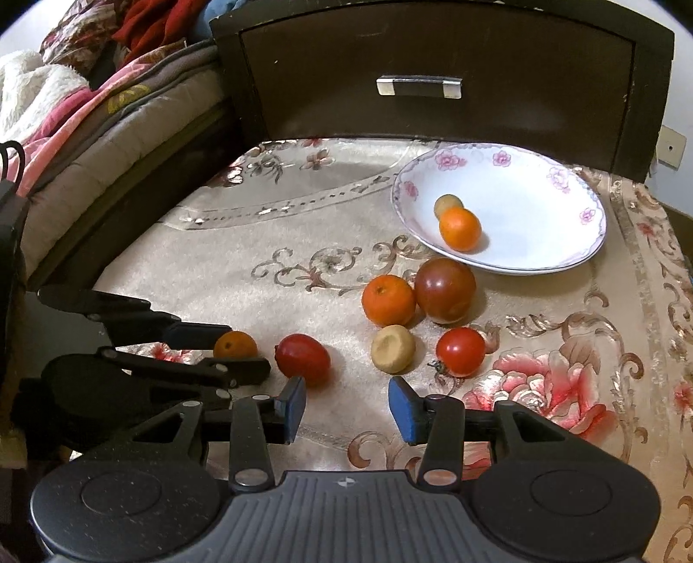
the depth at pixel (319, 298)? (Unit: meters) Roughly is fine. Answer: 0.24
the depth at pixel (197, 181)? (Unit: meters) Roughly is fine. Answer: 0.39
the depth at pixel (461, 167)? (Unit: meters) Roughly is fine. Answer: 0.29
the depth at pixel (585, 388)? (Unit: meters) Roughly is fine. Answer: 0.16
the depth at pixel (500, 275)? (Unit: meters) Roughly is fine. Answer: 0.22
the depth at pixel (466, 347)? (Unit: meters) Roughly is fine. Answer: 0.17
